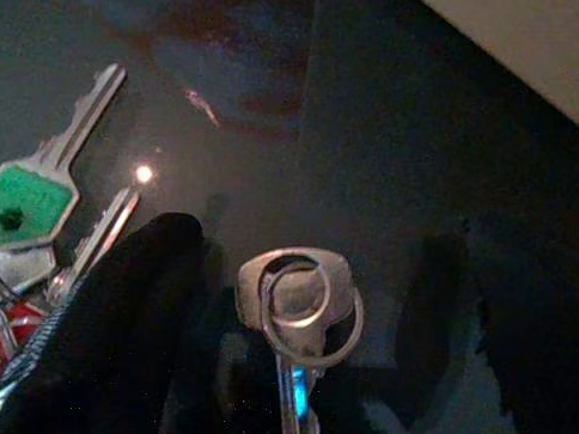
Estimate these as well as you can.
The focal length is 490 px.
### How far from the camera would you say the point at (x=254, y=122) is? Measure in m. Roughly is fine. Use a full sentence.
The point at (x=254, y=122) is at a depth of 0.13 m.

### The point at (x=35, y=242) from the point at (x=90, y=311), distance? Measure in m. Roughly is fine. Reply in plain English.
Straight-line distance, the point at (x=35, y=242) to the point at (x=90, y=311): 0.06 m.

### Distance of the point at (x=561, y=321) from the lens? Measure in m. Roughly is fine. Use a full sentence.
The z-distance from the camera to the point at (x=561, y=321) is 0.07 m.

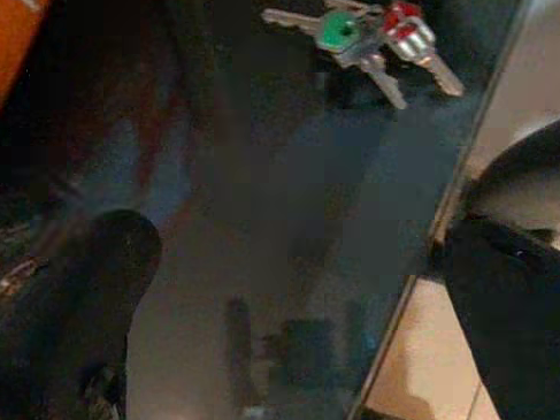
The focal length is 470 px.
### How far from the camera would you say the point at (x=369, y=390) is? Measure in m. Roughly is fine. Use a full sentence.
The point at (x=369, y=390) is at a depth of 0.21 m.

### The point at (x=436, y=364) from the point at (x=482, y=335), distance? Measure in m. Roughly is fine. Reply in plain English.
Straight-line distance, the point at (x=436, y=364) to the point at (x=482, y=335): 0.83 m.

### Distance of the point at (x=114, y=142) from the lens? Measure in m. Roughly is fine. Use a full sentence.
The z-distance from the camera to the point at (x=114, y=142) is 0.24 m.

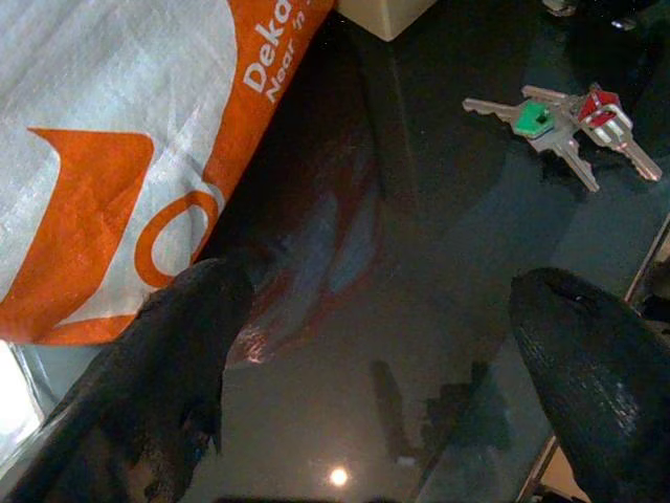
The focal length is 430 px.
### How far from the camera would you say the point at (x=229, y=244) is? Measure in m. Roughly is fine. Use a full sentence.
The point at (x=229, y=244) is at a depth of 0.27 m.

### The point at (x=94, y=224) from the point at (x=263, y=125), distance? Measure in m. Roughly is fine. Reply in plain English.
Straight-line distance, the point at (x=94, y=224) to the point at (x=263, y=125): 0.11 m.

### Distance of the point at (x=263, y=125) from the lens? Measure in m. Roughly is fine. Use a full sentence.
The z-distance from the camera to the point at (x=263, y=125) is 0.25 m.

